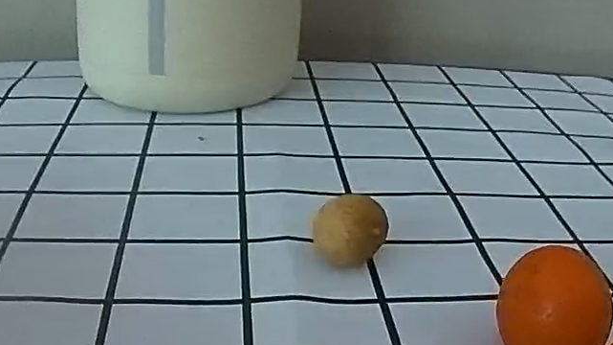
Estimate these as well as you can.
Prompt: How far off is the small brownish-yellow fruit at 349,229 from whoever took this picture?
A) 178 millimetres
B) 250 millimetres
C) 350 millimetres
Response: B

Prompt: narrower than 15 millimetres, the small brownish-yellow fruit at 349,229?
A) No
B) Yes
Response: A

